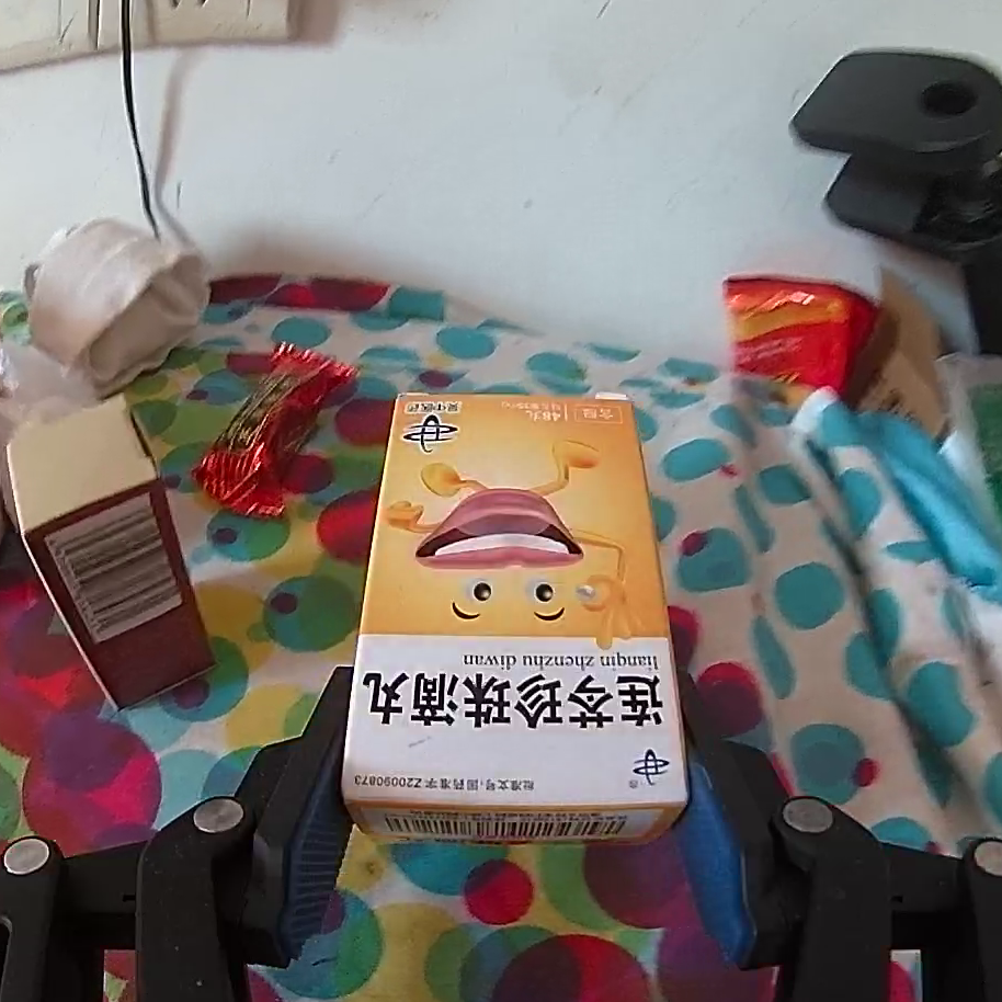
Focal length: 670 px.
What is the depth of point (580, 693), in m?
0.10
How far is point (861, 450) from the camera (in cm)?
20.6
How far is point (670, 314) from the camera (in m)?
0.28
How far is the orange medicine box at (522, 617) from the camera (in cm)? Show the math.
Actual span ≈ 5.0 cm
Opposite edges: (360, 617), (668, 617)
Apparent span = 668 - 360 = 308 px
Distance from the camera = focal length × actual span / apparent span = 670 × 5.0 / 308 = 10.9 cm
